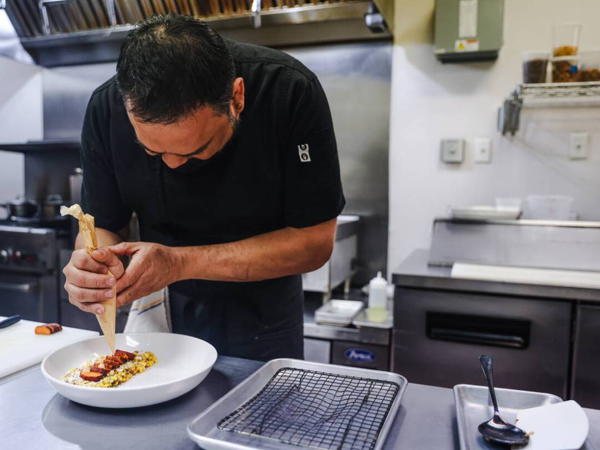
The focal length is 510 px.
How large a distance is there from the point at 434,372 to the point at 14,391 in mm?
1535

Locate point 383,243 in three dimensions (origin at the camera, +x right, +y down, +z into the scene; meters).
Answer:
(0.47, 0.10, 2.89)

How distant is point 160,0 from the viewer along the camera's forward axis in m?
2.90

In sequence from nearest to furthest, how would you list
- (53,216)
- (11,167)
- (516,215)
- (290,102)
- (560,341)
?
(290,102), (560,341), (516,215), (53,216), (11,167)

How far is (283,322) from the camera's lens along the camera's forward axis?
1515mm

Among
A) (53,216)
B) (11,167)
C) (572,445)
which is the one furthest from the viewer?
(11,167)

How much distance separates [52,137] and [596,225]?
3.42 meters

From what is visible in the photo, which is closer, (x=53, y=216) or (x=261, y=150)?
(x=261, y=150)

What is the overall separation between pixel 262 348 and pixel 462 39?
6.09 feet

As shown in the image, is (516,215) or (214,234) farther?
(516,215)

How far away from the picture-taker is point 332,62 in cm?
293

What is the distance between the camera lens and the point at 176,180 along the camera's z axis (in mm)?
1390

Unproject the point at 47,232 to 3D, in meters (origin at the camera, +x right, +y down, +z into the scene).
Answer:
(-1.39, 0.04, 2.78)

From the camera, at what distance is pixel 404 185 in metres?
2.85

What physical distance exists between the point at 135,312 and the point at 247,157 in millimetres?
578

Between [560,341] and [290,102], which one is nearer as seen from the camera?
[290,102]

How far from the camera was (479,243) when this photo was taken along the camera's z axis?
2268 millimetres

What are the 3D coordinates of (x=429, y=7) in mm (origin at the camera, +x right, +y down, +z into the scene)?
(681, -1148, 2719)

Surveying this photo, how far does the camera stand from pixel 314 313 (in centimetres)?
251

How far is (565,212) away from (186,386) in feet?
7.16

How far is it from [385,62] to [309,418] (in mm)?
2368

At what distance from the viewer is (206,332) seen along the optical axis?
1.50 m

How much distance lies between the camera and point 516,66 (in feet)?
8.57
